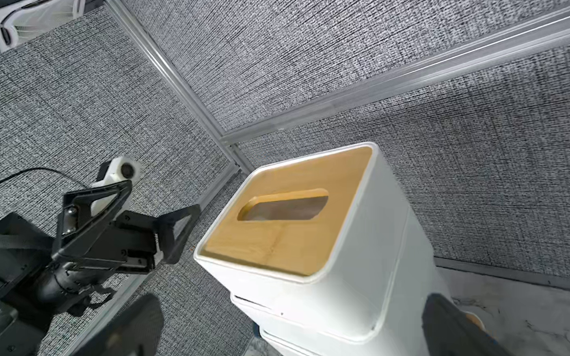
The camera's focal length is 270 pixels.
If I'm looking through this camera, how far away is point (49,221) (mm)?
665
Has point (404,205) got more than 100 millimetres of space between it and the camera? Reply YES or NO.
YES
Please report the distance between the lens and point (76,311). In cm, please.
34.5
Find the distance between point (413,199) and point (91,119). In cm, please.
82.7
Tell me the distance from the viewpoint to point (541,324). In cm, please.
49.2
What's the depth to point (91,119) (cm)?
72.7
